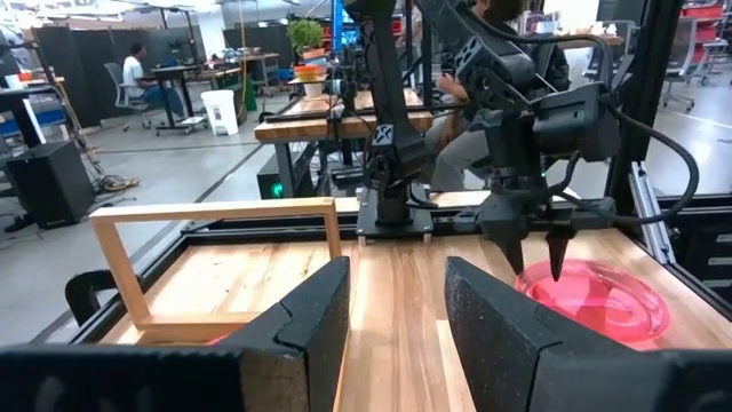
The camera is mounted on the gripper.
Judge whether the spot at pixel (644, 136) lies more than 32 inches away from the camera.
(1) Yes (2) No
(2) No
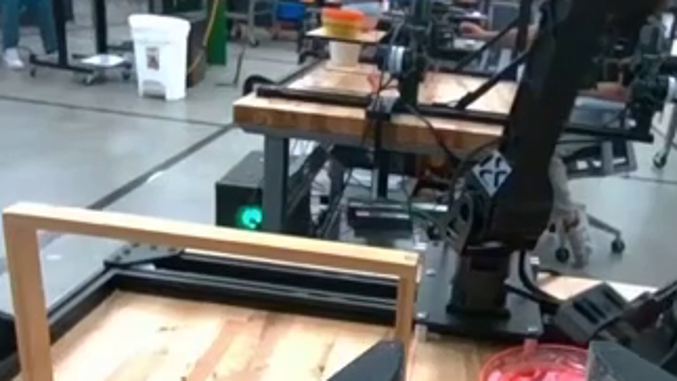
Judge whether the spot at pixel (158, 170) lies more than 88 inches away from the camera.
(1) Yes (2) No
(1) Yes
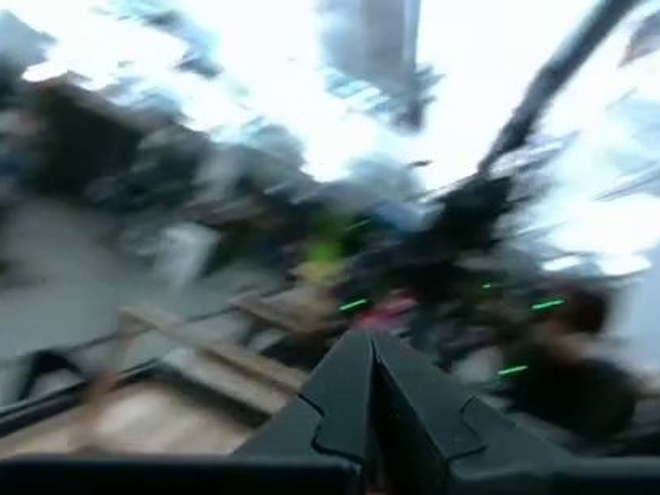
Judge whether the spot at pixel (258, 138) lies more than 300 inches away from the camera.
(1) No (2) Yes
(1) No
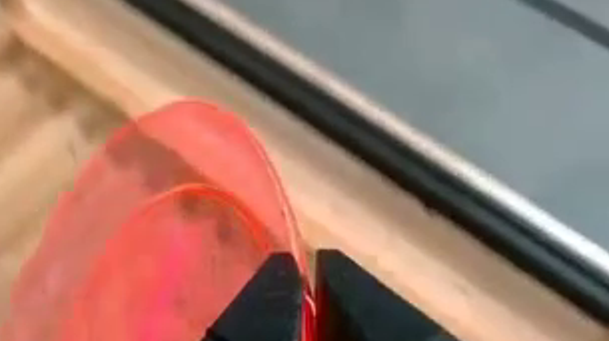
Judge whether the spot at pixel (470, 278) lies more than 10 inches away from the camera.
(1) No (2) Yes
(2) Yes
